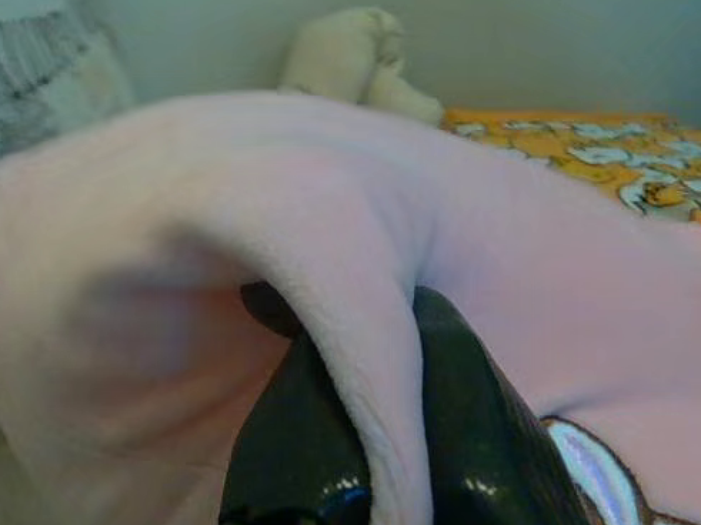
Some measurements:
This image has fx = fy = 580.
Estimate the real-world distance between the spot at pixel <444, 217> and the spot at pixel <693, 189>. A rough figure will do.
Around 126cm.
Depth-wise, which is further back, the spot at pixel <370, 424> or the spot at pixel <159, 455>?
It would be the spot at pixel <159, 455>.
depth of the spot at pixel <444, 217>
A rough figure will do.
Close to 11cm.
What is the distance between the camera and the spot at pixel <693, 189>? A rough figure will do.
The camera is 118cm from the spot at pixel <693, 189>.
